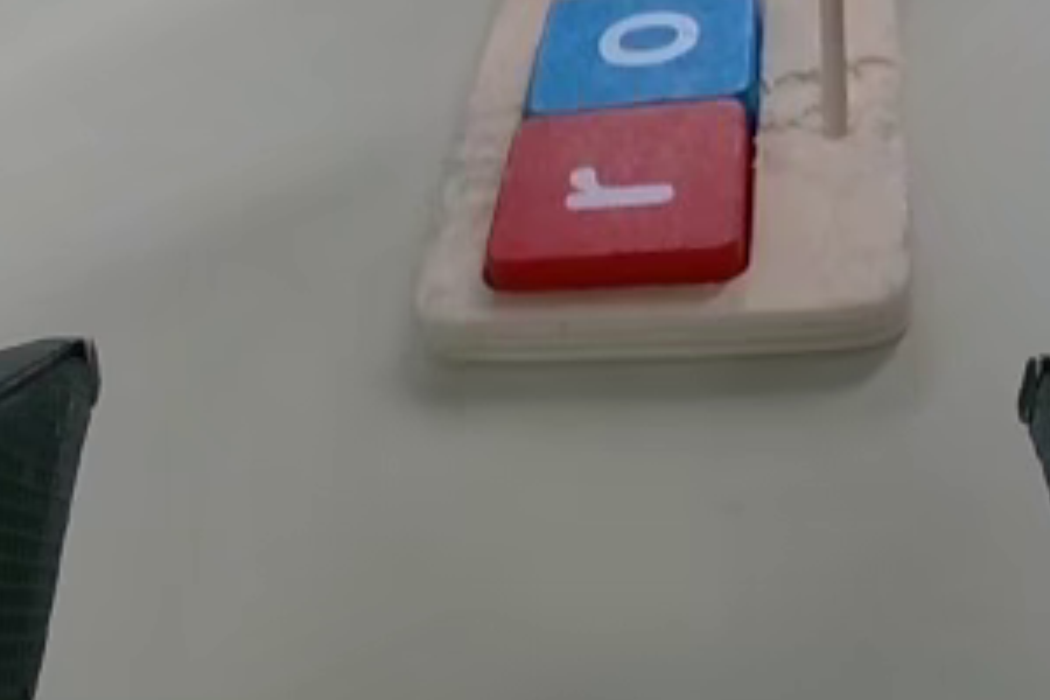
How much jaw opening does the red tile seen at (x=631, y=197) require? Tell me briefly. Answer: My estimate is 0.035 meters.
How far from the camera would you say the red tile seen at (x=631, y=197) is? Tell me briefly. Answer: It's roughly 0.190 meters from the lens.
